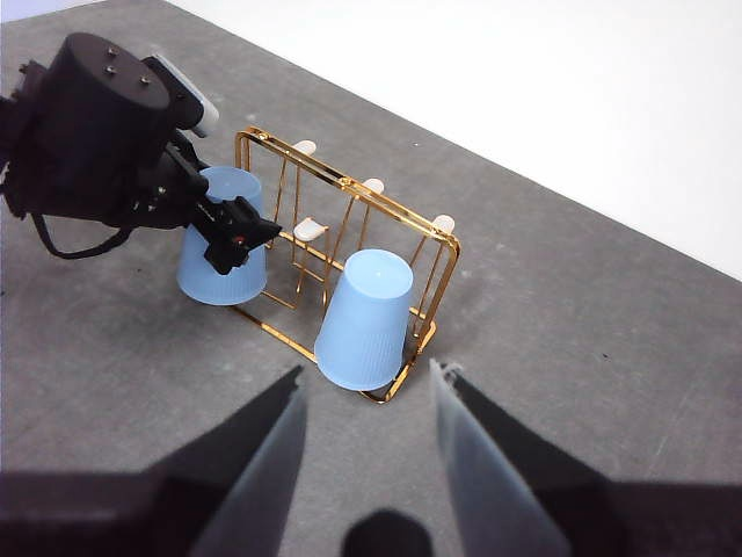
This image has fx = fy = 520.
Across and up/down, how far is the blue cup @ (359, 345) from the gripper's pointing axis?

1.7 cm to the left and 13.3 cm down

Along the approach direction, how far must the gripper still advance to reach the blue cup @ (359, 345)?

27.1 cm

